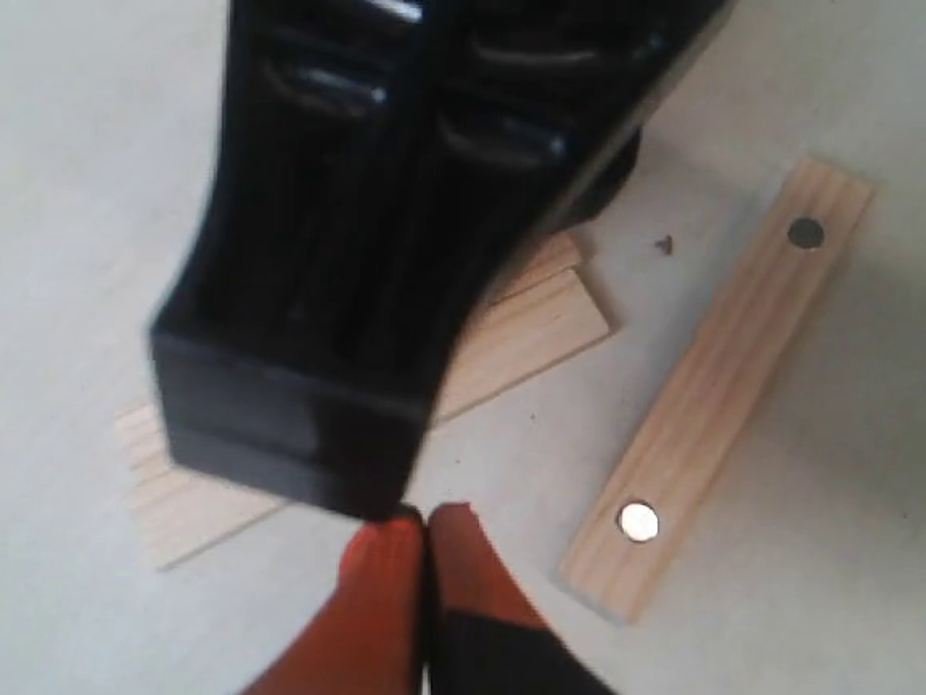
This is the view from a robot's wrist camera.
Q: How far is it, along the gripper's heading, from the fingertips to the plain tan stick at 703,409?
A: About 5.2 centimeters along the axis.
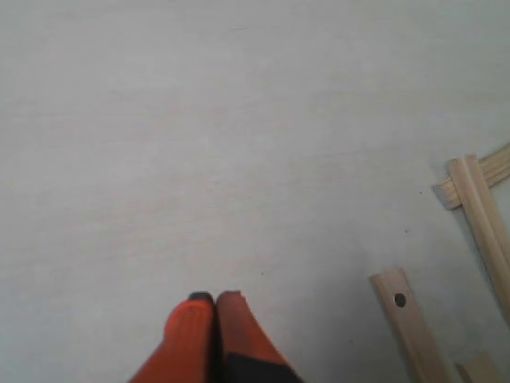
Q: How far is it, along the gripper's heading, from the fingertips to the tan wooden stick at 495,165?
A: About 20.3 centimeters along the axis.
